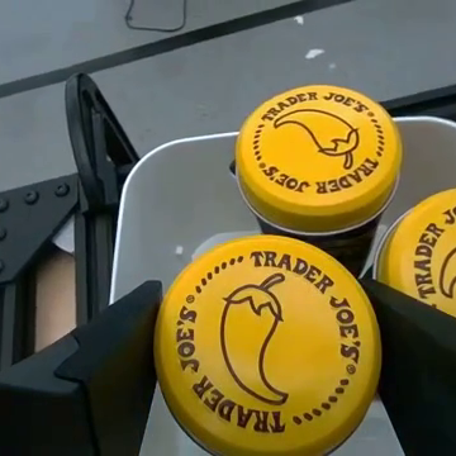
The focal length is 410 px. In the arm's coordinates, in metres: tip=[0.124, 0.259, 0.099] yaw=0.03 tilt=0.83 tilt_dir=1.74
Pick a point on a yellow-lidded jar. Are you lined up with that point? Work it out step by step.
Yellow-lidded jar: at (266, 336)
Going straight down, the gripper lands at: (255, 303)
Offset right in the image ≈ 0.004 m
Offset up in the image ≈ -0.013 m
Image right, in the arm's axes = (cos(yaw), sin(yaw)) = (cos(0.03), sin(0.03)) = (1.000, 0.030)
Image up, in the arm's axes = (-sin(yaw), cos(yaw)) = (-0.030, 1.000)
Move = offset right × image right + offset up × image up = 0.004 × (1.000, 0.030) + (-0.013) × (-0.030, 1.000) = (0.004, -0.013) m
Target = tip + move = (0.124, 0.259) + (0.004, -0.013) = (0.128, 0.246) m
Length of the move = √(0.004² + (-0.013)²) = 0.014 m
Lined up (within 0.02 m)? 0.014 < 0.02, so yes
